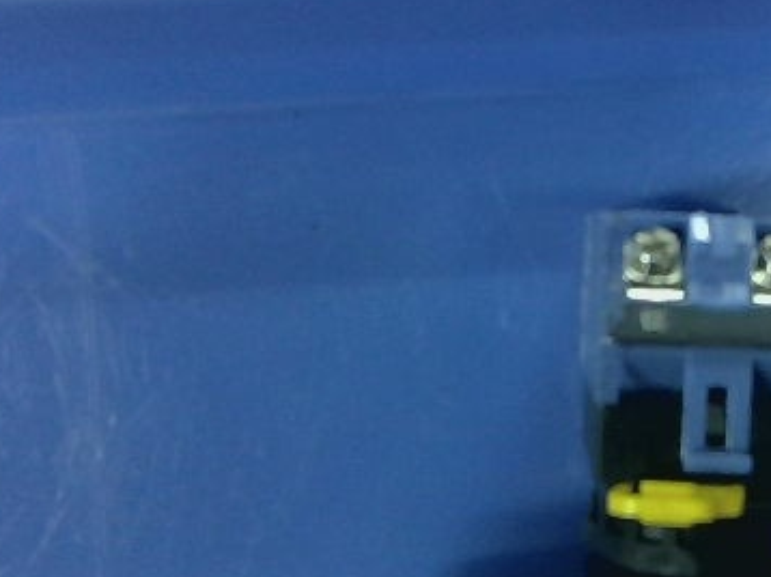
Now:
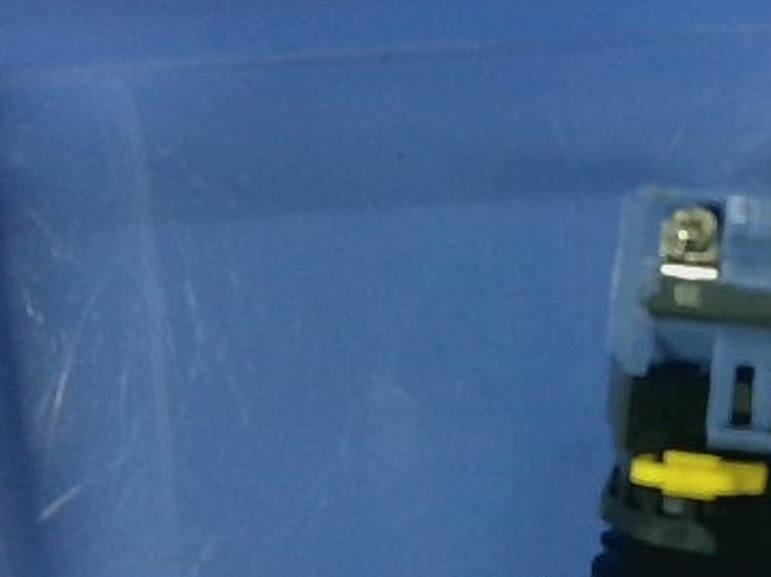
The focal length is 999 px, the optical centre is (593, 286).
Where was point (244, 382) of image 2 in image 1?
[132, 491]
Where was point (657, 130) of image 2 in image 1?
[617, 196]
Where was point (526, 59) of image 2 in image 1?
[465, 115]
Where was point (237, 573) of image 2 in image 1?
out of view
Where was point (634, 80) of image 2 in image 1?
[590, 139]
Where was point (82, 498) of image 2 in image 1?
out of view
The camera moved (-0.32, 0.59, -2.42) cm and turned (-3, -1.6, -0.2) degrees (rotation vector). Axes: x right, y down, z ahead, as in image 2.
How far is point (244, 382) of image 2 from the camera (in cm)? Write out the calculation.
In image 1: (132, 491)
Lens distortion: small
With the camera's turn undone = (132, 491) rotated by (3, 1.6, 0.2) degrees = (169, 433)
Shift in x = 169 − 244 = -75 px
Pixels from centre = 169 − 593 = -424 px
Depth = (focal length × move right − pixels from centre × move ahead) / shift = (999 × (-0.32) − (-424) × (-2.42)) / (-75) = (-319.68 − 1026.08) / (-75) = -1345.76 / (-75) = 17.9 cm
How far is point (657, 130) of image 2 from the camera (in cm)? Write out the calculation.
In image 1: (617, 196)
Lens distortion: small
With the camera's turn undone = (617, 196) rotated by (3, 1.6, 0.2) degrees = (646, 143)
Shift in y = 143 − 130 = 13 px
Pixels from centre = 143 − 286 = -143 px
Depth = (focal length × move down − pixels from centre × move ahead) / shift = (999 × 0.59 − (-143) × (-2.42)) / 13 = (589.41 − 346.06) / 13 = 243.35 / 13 = 18.7 cm
